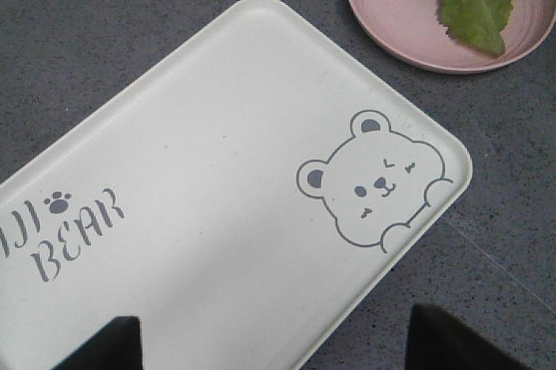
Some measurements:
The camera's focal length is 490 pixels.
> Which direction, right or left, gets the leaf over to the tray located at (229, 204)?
left
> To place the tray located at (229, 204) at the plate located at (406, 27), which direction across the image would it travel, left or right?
right
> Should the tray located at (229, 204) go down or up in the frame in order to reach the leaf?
up
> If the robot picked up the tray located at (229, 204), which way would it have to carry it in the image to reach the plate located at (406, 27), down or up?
up
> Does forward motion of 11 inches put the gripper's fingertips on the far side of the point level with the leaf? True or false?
false
